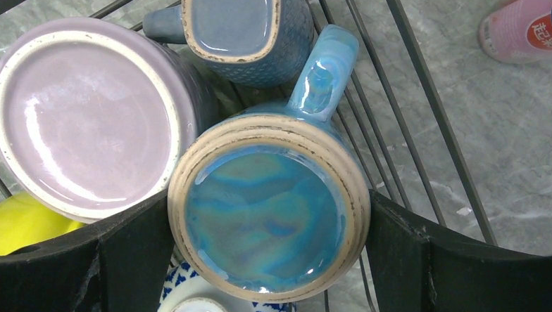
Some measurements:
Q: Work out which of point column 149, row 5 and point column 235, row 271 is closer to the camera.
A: Point column 235, row 271
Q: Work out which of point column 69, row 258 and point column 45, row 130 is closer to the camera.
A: Point column 69, row 258
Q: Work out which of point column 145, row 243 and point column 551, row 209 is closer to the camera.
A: Point column 145, row 243
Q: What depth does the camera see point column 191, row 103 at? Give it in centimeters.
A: 14.5cm
